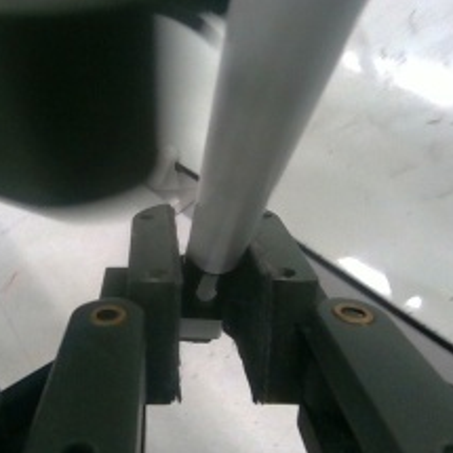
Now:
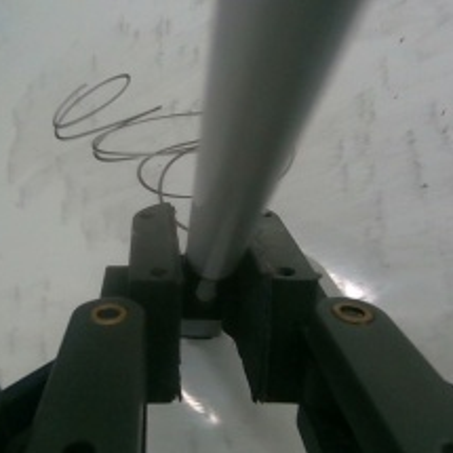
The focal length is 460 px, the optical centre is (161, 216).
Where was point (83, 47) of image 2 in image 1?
out of view
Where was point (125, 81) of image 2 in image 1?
out of view
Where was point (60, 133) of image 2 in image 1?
out of view
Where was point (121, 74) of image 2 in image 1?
out of view
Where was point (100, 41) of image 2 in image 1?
out of view
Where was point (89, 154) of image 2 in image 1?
out of view
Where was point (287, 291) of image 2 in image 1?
on the gripper
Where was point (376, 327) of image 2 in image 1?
on the gripper
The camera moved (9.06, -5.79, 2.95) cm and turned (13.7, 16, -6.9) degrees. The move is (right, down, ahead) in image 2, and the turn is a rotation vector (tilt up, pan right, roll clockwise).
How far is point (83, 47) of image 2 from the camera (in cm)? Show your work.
Match in image 1: out of view, so can't triangulate
Depth by eye ≈ 18.4 cm
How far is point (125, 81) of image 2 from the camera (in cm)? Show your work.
Match in image 1: out of view, so can't triangulate
Depth by eye ≈ 16.5 cm
